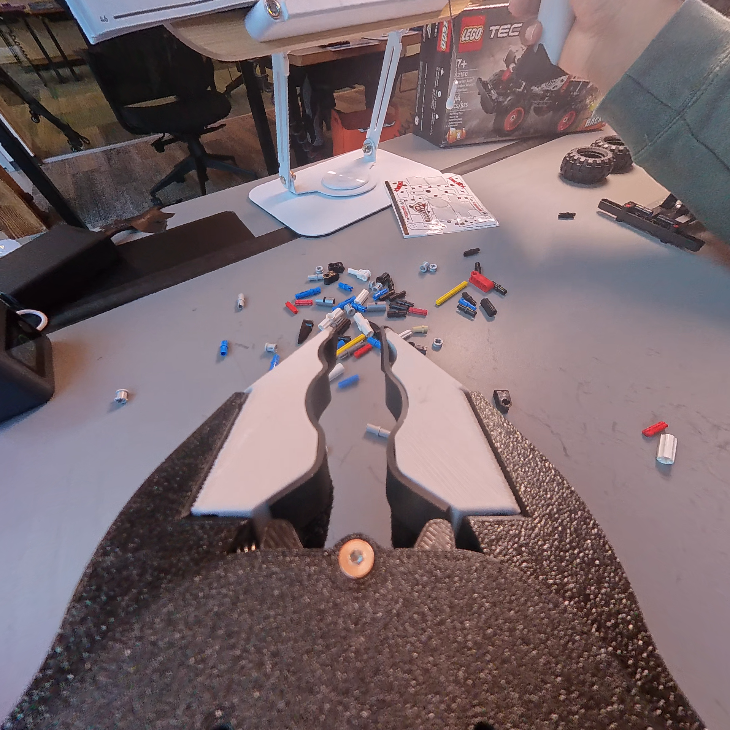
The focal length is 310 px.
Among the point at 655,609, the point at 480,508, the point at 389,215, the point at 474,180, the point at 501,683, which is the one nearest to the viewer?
the point at 501,683

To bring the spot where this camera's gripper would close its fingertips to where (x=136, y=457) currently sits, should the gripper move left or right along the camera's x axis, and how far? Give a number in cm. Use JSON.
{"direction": "left", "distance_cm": 14.4}

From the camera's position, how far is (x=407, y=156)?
0.47 metres

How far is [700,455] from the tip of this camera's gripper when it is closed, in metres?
0.21

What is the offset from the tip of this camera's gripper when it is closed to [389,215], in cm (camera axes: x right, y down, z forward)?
(2.9, -16.2, 20.8)

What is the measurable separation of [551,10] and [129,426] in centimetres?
47.1

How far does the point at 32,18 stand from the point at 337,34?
19.644ft

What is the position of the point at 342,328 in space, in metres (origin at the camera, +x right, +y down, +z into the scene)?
(-0.018, -0.029, 0.247)

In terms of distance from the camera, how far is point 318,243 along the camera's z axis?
331 millimetres

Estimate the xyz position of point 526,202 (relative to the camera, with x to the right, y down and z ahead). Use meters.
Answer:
(0.191, -0.192, 0.362)

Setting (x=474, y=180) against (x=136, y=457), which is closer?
(x=136, y=457)

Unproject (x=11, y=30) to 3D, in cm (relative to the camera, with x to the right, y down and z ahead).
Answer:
(-389.8, -369.2, 338.2)

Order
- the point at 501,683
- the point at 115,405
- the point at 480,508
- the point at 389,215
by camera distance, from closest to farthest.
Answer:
the point at 501,683
the point at 480,508
the point at 115,405
the point at 389,215

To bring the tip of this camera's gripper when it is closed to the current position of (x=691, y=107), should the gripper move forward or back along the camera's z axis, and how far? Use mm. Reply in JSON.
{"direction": "forward", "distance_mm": 78}

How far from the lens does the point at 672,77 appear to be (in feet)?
0.76

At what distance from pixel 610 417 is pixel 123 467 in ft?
1.00

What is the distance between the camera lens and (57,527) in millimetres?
169

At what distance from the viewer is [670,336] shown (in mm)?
229

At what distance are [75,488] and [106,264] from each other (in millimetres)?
242

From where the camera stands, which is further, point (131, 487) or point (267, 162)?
point (267, 162)

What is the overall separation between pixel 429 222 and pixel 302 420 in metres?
0.32

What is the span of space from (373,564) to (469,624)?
0.053ft

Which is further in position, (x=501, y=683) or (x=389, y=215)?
(x=389, y=215)

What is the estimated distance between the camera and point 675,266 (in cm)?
27.8

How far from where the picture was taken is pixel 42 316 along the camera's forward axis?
274mm

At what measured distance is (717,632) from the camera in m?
0.13

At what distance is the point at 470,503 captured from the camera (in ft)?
0.21
